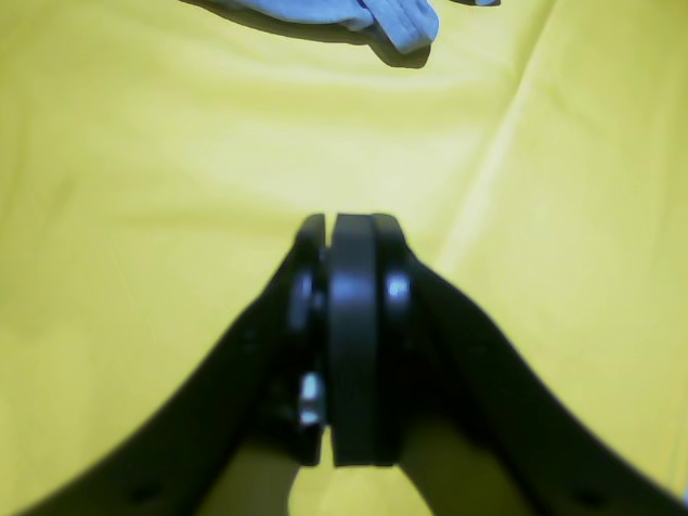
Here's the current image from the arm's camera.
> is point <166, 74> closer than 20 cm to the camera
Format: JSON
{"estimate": false}
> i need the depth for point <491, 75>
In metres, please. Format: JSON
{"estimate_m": 0.418}
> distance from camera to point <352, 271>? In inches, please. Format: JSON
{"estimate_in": 3.8}
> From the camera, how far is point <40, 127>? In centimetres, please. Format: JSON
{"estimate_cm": 29.4}
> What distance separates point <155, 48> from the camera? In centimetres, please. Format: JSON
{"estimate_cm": 33.1}
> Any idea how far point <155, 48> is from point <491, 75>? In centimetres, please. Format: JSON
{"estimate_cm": 22.4}
